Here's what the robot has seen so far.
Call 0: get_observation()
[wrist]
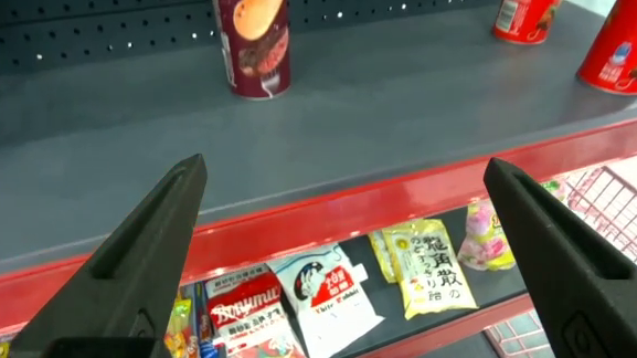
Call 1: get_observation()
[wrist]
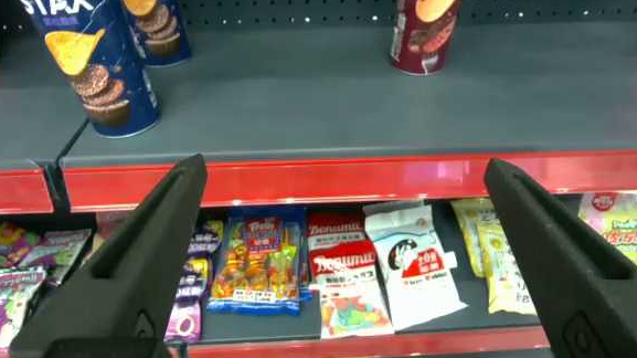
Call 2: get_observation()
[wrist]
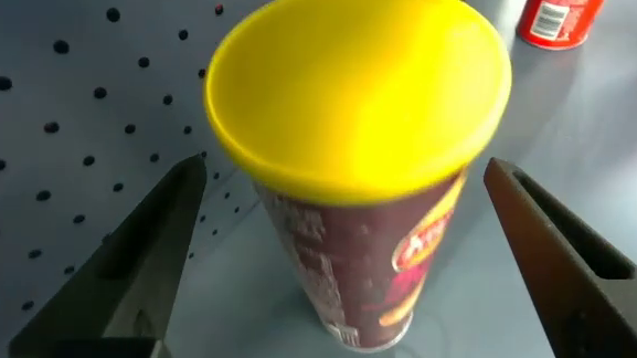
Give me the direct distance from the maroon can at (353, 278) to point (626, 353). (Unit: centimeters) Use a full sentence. The estimated distance from point (626, 353) to the maroon can at (353, 278) is 7.0 cm.
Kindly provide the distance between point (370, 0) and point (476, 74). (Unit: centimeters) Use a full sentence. Measured point to point, point (370, 0) and point (476, 74) are 3.7 cm apart.
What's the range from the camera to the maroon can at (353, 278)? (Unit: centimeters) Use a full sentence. The photo places the maroon can at (353, 278) at a depth of 11.8 cm.
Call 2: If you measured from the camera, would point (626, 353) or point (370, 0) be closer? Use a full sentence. Between point (626, 353) and point (370, 0), the one closer to the camera is point (626, 353).
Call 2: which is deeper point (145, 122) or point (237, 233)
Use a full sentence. Checking point (145, 122) against point (237, 233), the farther from the camera turns out to be point (237, 233).
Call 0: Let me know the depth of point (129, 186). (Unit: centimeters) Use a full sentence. Looking through the camera, point (129, 186) is about 28.5 cm away.
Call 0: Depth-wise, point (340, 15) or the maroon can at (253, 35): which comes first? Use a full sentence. Comparing point (340, 15) with the maroon can at (253, 35), the nearer to the camera is the maroon can at (253, 35).
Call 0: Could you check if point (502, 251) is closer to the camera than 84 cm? yes
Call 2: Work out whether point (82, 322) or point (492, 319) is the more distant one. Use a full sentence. Between point (492, 319) and point (82, 322), the one that lies farther from the camera is point (492, 319).
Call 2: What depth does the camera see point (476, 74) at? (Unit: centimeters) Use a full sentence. The distance from the camera to point (476, 74) is 8.2 cm.
